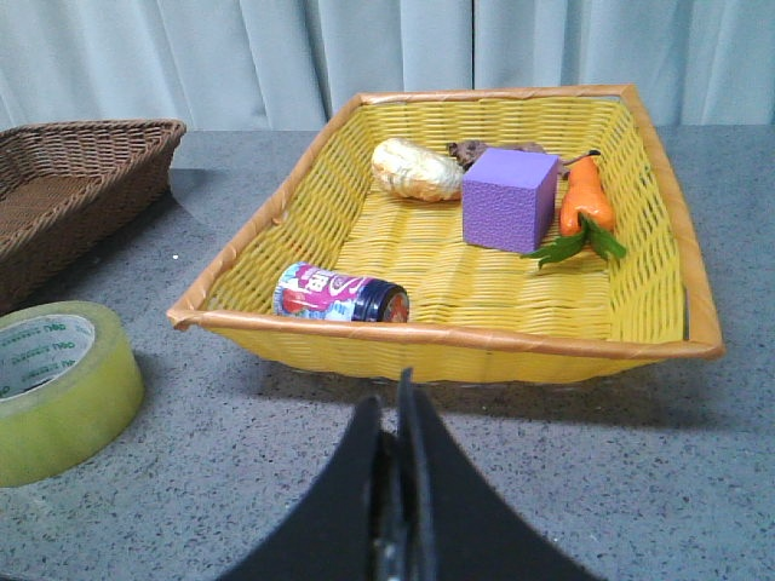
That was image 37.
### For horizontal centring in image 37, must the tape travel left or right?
right

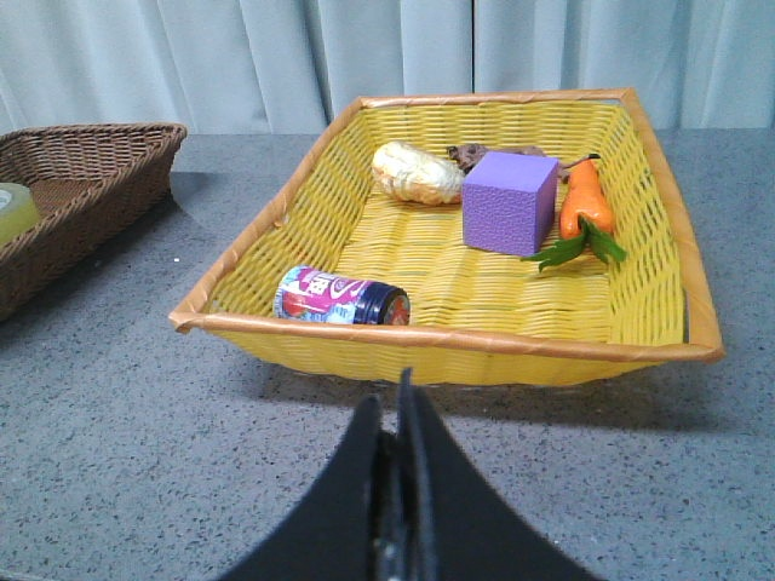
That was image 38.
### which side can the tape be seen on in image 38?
left

